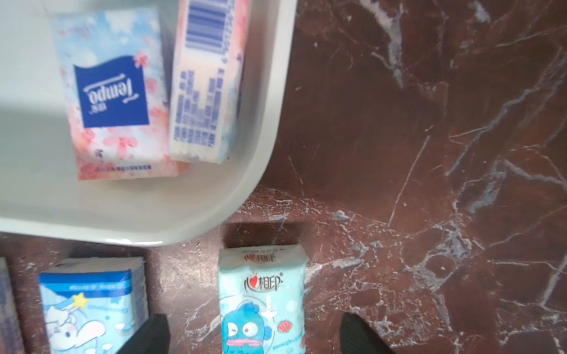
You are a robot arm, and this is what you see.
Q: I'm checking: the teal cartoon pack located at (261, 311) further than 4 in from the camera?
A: yes
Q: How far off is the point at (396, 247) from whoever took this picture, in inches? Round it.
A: 7
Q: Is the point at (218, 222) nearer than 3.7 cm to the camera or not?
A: no
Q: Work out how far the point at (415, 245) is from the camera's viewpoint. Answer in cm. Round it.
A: 18
